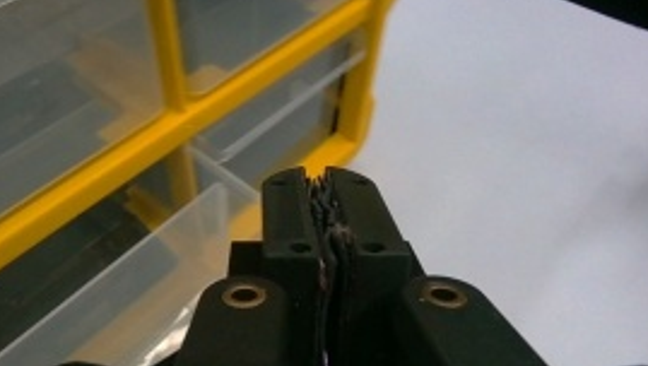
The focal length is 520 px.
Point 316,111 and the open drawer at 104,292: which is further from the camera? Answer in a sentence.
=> My answer is point 316,111.
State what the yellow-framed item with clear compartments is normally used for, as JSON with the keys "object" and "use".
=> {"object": "drawer cabinet", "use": "storing and organising small items"}
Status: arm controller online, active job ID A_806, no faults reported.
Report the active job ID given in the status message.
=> A_806
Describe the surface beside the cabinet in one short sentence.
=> It is a plain, pale grey or white surface with soft shadows.
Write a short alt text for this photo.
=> A black robotic gripper with its jaws closed points towards a yellow-framed cabinet with clear drawers.
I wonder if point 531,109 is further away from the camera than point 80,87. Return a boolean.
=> true
